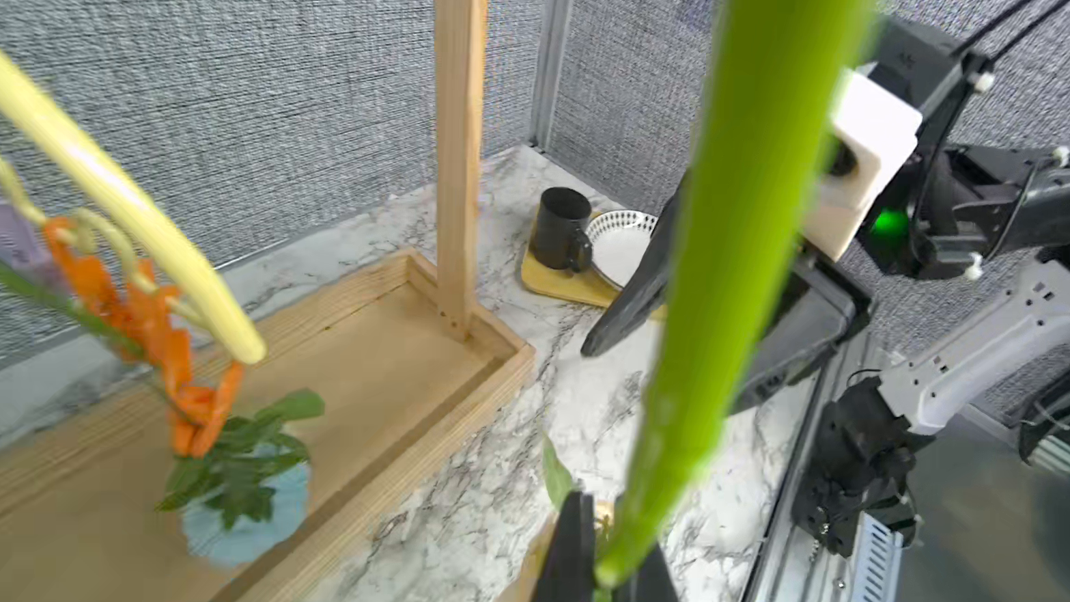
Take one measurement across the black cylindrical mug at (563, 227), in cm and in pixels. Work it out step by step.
Actual span ≈ 12.0 cm
Edge pixels: (559, 269), (567, 188)
Span in pixels = √((567 − 559)² + (269 − 188)²) = 81 px
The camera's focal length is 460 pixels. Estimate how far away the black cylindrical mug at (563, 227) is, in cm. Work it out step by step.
Distance = focal length × actual span / span in pixels = 460 × 12.0 / 81 = 68.1 cm
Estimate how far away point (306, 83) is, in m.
0.605
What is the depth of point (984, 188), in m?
0.292
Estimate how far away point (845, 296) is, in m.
0.197
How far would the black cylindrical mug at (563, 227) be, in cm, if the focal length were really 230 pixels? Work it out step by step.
Distance = focal length × actual span / span in pixels = 230 × 12.0 / 81 = 34.1 cm
